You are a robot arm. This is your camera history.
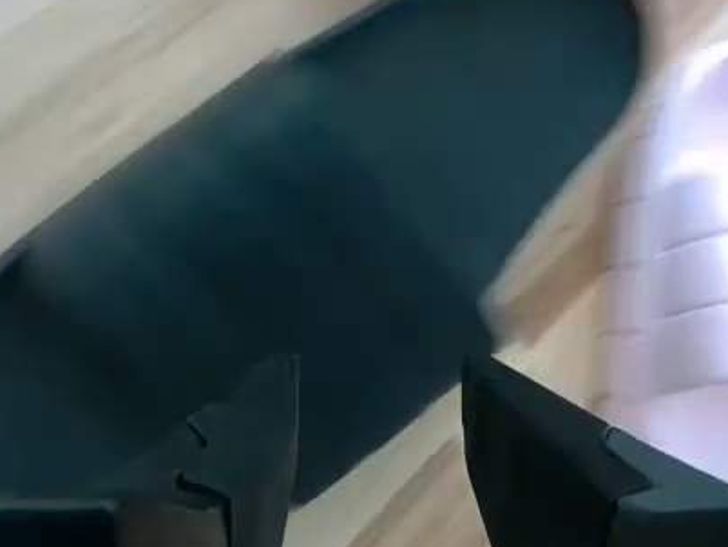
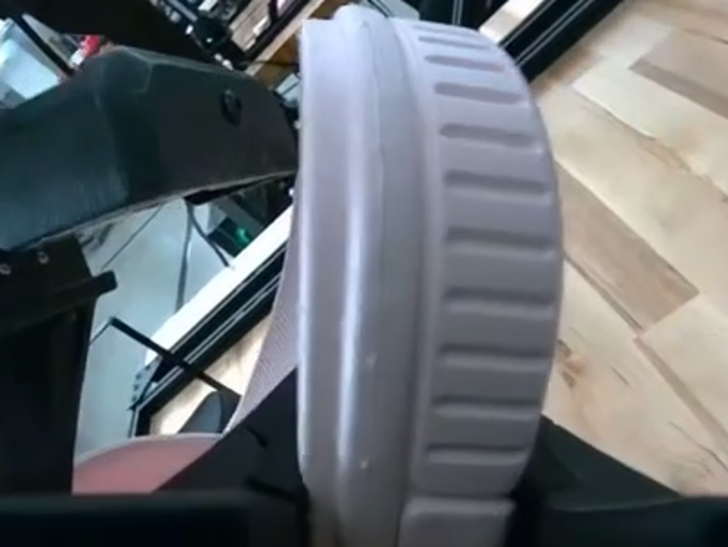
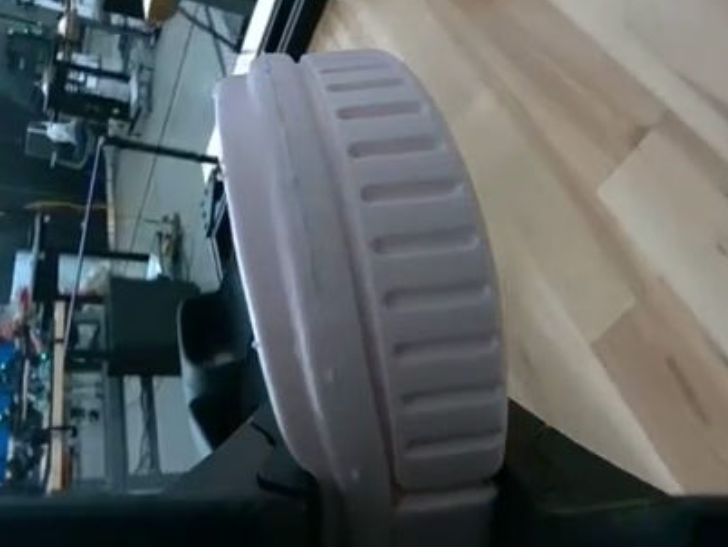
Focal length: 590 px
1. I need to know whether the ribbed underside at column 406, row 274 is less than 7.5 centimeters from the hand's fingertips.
Yes
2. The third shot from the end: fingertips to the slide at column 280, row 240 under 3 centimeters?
No
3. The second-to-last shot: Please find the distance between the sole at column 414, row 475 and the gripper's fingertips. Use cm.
4.7 centimeters
